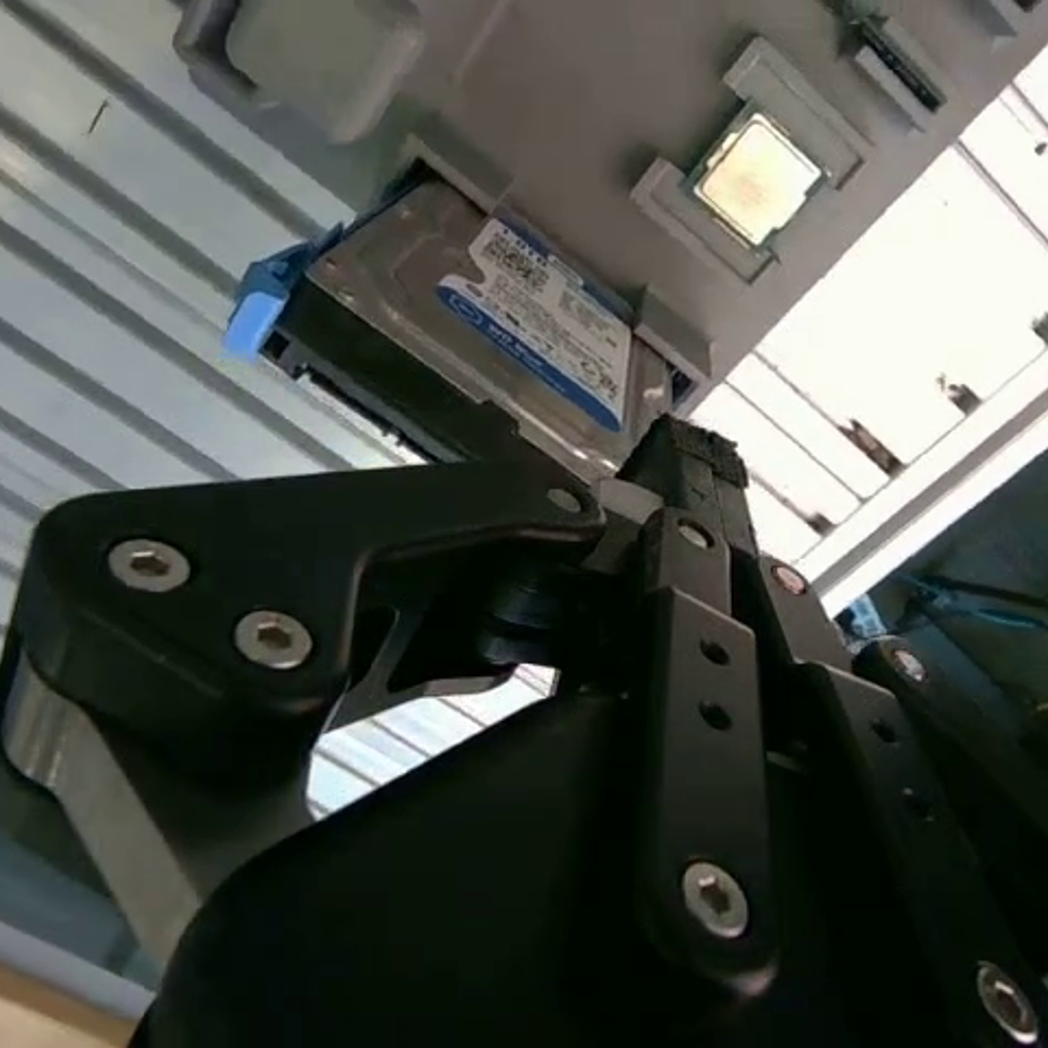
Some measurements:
Operator: To grasp the processor chip located at (756, 180), what opening width is needed in cm? Answer in JSON.
Robot: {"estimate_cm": 3.4}
